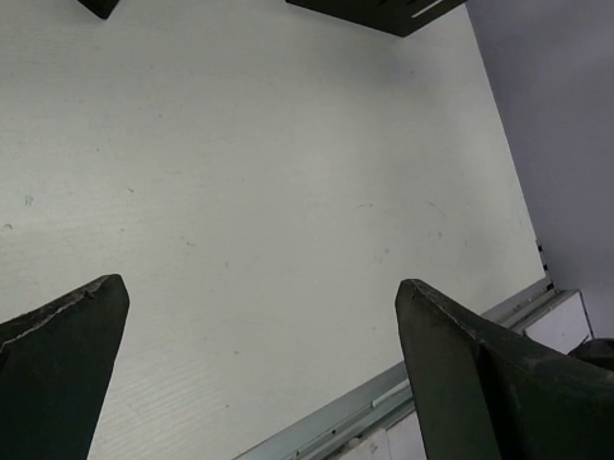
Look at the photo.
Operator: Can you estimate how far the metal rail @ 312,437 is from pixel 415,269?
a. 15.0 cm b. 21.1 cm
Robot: b
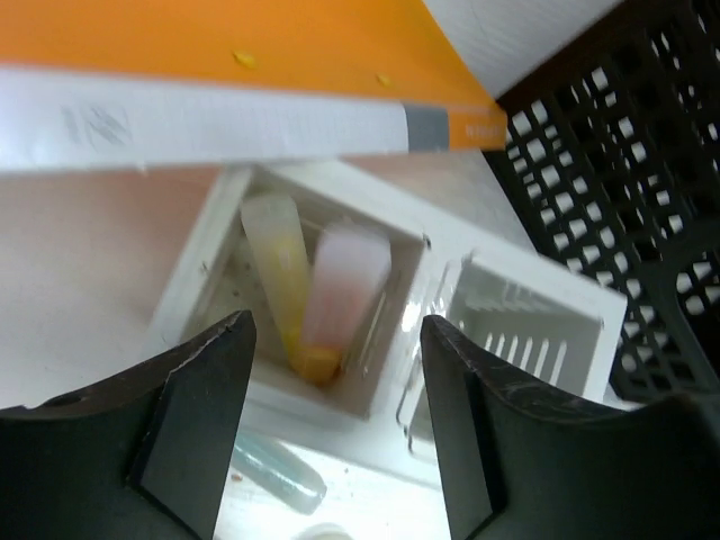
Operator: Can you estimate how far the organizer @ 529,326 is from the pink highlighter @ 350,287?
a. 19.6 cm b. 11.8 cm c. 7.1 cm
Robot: b
